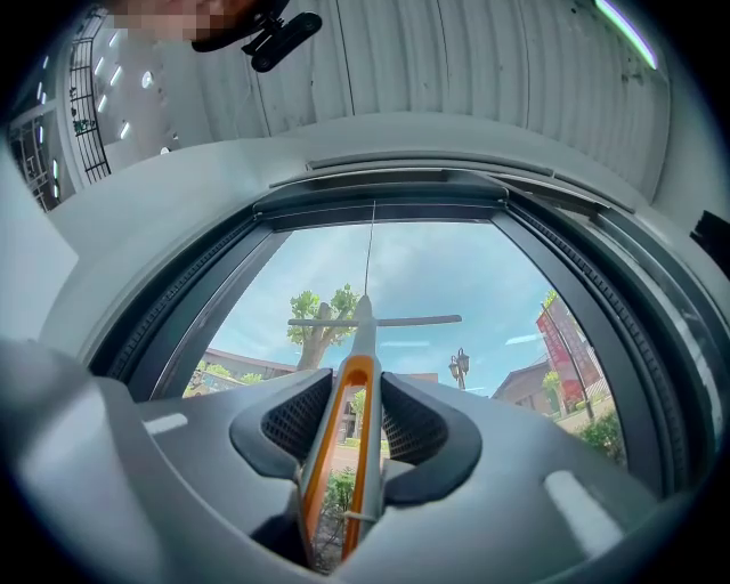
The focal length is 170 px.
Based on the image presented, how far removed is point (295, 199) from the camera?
484mm

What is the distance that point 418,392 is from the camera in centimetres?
6.8

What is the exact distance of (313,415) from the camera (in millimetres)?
80

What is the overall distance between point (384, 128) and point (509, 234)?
1.021 meters

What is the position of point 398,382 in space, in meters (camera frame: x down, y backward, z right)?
(0.049, -0.081, 0.019)

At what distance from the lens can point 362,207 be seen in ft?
1.463

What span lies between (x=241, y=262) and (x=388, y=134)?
3.726ft

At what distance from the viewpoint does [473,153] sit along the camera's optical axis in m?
0.833

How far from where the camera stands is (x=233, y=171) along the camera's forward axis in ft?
1.447

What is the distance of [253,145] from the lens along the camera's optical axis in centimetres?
50.5

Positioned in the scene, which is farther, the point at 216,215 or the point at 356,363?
the point at 216,215

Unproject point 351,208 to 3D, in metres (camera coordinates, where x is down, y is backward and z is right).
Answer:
(-0.221, -0.451, -0.027)

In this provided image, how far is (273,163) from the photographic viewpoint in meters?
0.644

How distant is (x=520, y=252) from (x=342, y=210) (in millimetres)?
496

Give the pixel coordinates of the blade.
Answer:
(378, 322)

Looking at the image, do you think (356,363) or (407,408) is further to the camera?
(356,363)

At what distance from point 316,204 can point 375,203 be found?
17.8cm

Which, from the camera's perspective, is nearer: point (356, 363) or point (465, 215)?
point (356, 363)
